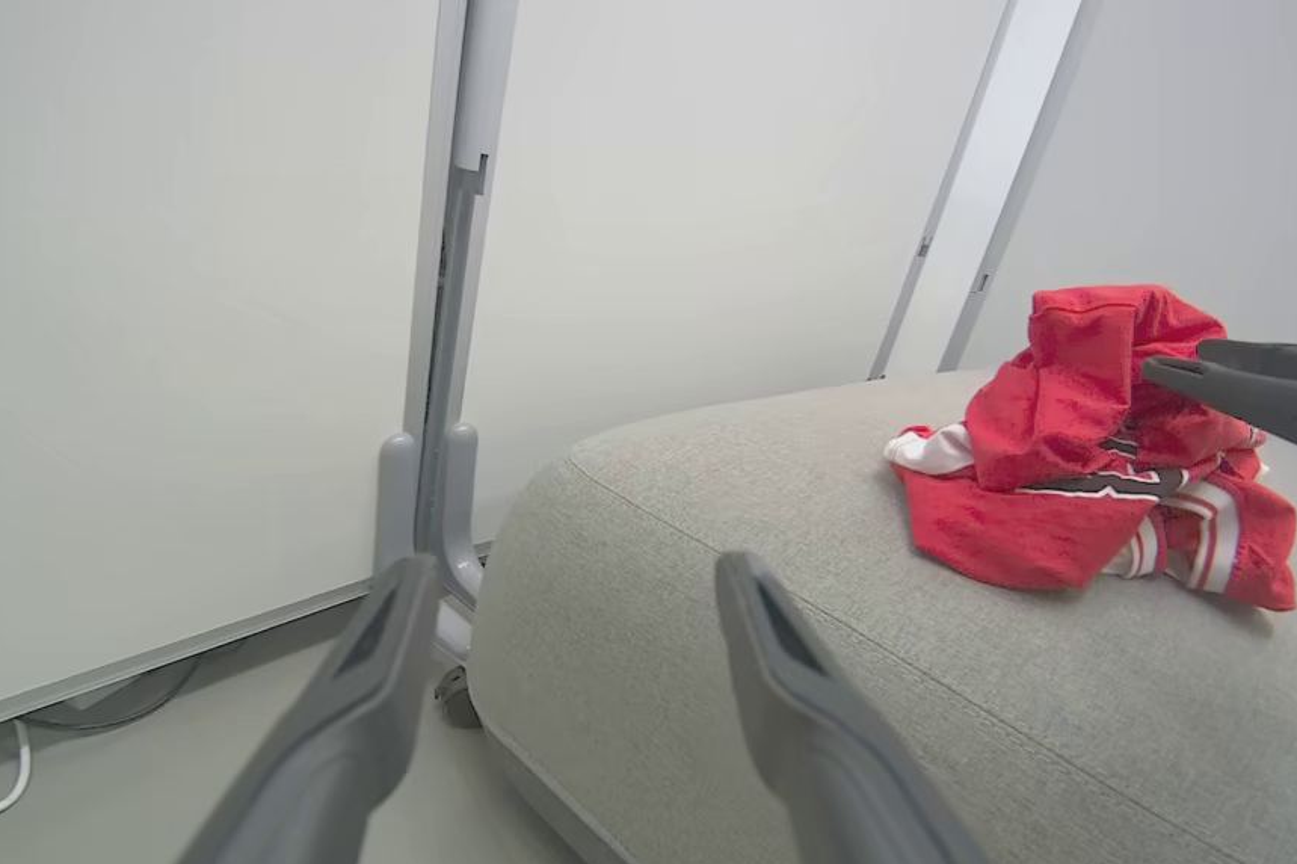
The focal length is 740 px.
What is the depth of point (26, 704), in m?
0.568
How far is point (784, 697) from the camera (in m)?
0.073
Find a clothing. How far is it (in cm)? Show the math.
Location: (1092, 473)
Opposite edges: (1084, 584), (1110, 287)
Span in pixels = sqrt((1110 - 1084)^2 + (584 - 287)^2) = 298 px
Physical span: about 15.5 cm
Depth = focal length * physical span / span in pixels = 740 * 15.5 / 298 = 38.5 cm
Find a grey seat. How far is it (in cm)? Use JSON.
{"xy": [1186, 749], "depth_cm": 30.9}
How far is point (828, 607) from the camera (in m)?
0.385
